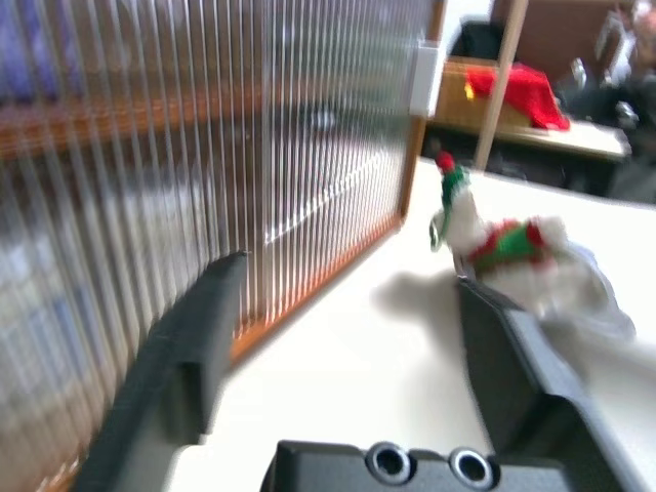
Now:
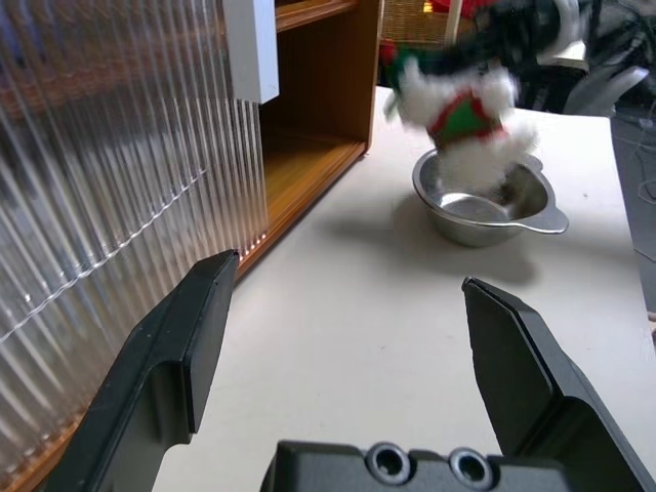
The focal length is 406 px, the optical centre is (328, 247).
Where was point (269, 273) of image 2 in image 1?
[292, 341]
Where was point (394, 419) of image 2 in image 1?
out of view
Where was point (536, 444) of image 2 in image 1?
on the gripper
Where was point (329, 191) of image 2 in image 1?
[363, 260]
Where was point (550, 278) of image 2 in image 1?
[605, 384]
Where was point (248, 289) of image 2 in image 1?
[269, 357]
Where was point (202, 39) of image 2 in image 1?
[260, 99]
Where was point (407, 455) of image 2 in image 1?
on the gripper
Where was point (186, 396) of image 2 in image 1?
on the gripper
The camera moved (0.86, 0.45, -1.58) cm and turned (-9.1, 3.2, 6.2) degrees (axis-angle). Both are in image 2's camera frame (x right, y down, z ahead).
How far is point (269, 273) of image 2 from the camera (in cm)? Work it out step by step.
In image 1: (292, 341)
Lens distortion: small
Corrected for the turn = (292, 341) rotated by (9.1, -3.2, -6.2) degrees = (277, 280)
Shift in x = 277 - 269 = 8 px, too small to triangulate
Depth ~ 29.8 cm
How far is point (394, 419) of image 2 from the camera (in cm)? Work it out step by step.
In image 1: out of view, so can't triangulate
Depth ~ 20.9 cm
